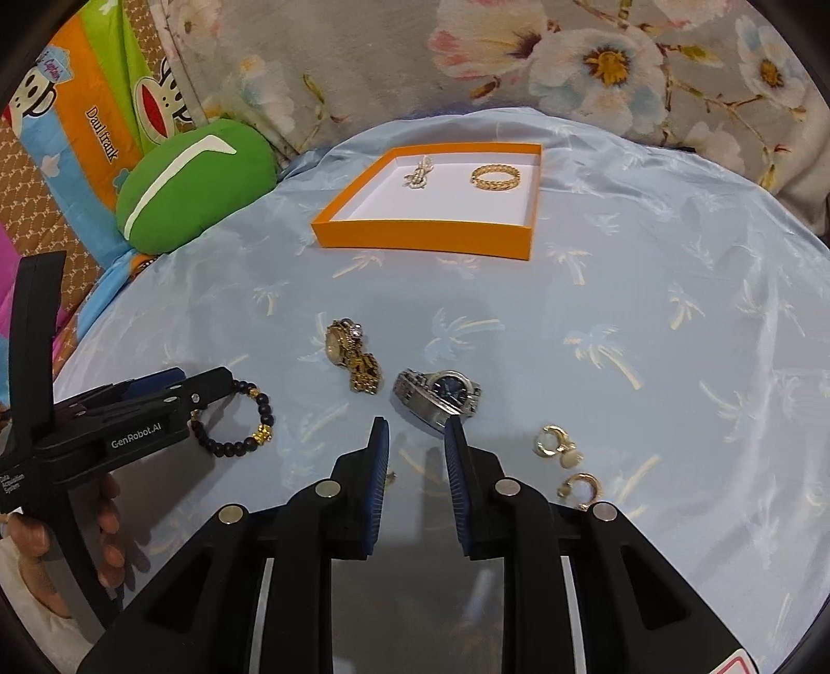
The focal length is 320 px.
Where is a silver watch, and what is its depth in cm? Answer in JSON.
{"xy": [439, 397], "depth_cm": 15.1}
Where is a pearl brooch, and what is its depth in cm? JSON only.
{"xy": [419, 174], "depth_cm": 35.8}
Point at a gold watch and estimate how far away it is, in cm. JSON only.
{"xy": [353, 355], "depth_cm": 18.1}
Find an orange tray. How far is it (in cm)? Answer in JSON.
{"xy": [426, 240], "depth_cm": 25.3}
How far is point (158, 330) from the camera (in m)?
0.27
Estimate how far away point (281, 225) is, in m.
0.36
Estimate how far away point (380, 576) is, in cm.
10.9
